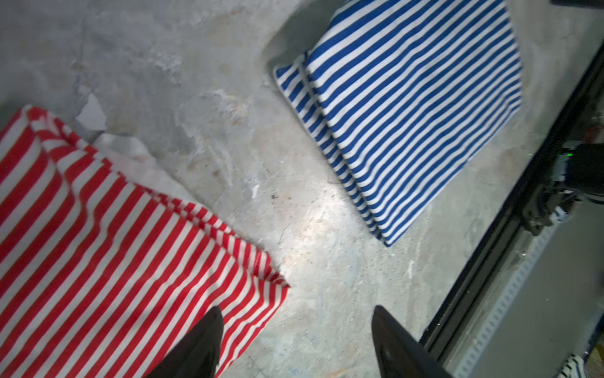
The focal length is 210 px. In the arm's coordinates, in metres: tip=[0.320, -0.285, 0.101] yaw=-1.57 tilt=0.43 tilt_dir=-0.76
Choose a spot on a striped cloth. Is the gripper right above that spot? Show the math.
Striped cloth: at (401, 92)
Where the gripper would land: (262, 239)
Gap right in the image ~ 0.120 m
Gap up in the image ~ 0.116 m
Image right, in the arm's axes = (cos(yaw), sin(yaw)) = (cos(-1.57), sin(-1.57)) = (0.001, -1.000)
Image up, in the arm's axes = (-sin(yaw), cos(yaw)) = (1.000, 0.001)
Move = gap right * image right + gap up * image up = 0.120 * (0.001, -1.000) + 0.116 * (1.000, 0.001) = (0.116, -0.120) m
New position = tip + move = (0.320, -0.285) + (0.116, -0.120) = (0.436, -0.405) m
Distance to move = sqrt(0.116**2 + (-0.120)**2) = 0.167 m
Lined up (within 0.02 m)? 0.167 >= 0.02, so no
